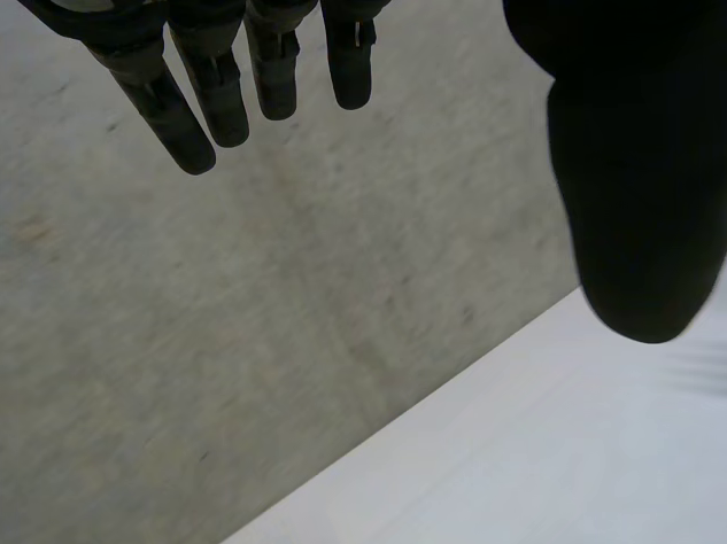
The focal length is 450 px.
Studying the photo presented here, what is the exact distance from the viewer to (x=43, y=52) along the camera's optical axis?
0.483 meters

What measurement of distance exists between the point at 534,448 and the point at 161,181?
49.7 cm

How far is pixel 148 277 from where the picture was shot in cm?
51.4

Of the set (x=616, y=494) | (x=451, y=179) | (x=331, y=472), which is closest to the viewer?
(x=616, y=494)

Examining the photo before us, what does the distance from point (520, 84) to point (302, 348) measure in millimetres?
576

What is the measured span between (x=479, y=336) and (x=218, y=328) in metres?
0.391

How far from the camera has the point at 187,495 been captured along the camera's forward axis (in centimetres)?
51.8

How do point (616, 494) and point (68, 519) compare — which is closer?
point (616, 494)

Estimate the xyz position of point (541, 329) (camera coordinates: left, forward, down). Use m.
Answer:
(-0.272, 0.687, 0.089)

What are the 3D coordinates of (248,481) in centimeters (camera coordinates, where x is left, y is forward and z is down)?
(14.1, 54.7, 25.7)

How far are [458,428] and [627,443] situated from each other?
18.7 cm

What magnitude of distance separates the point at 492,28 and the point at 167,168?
57.2cm

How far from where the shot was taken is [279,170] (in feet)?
1.920

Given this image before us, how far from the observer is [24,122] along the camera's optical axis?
1.550ft

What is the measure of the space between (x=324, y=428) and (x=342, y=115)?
42.7cm

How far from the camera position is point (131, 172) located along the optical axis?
1.680 ft

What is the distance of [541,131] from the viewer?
0.786 m

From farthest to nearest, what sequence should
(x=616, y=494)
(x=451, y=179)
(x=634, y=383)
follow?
(x=451, y=179), (x=634, y=383), (x=616, y=494)

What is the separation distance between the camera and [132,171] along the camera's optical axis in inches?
20.19

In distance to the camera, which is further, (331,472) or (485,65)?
(485,65)

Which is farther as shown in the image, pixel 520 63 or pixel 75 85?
pixel 520 63

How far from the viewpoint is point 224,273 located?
1.802ft

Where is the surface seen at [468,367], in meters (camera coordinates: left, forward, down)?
(-0.157, 0.678, 0.145)
